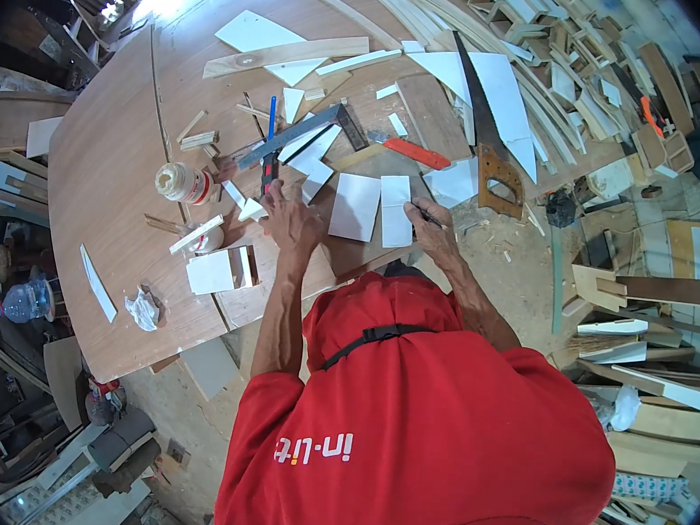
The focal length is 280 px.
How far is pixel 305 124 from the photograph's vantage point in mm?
531

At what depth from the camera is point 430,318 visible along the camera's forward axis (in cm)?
40.9

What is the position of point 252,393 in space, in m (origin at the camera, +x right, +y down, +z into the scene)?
(-0.135, 0.180, 0.333)

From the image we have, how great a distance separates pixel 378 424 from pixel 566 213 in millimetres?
1605

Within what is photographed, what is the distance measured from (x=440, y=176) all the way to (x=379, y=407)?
454 millimetres

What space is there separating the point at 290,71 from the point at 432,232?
19.41 inches

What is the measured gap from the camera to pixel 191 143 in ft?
1.78

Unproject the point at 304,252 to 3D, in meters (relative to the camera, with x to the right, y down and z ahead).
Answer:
(-0.069, -0.016, 0.417)

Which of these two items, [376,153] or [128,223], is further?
[128,223]

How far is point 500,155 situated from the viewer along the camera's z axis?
49.2cm

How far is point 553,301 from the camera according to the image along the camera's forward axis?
1273 millimetres

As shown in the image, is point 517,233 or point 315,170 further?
point 517,233

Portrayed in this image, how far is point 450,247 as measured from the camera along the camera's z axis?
1.329 ft

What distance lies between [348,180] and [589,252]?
169.4cm

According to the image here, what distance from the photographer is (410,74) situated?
0.52m

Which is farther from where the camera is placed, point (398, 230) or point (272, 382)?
point (398, 230)

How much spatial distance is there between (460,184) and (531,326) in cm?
128.2

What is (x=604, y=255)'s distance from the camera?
46.99 inches

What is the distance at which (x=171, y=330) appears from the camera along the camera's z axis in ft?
1.97

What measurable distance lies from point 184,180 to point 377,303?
0.43 m

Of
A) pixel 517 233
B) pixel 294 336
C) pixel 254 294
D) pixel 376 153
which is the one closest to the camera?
pixel 294 336

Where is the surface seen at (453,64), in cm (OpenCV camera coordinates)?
(23.4, -44.8, 47.3)

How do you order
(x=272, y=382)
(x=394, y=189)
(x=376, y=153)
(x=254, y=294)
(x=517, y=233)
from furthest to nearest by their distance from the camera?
(x=517, y=233) → (x=254, y=294) → (x=376, y=153) → (x=394, y=189) → (x=272, y=382)
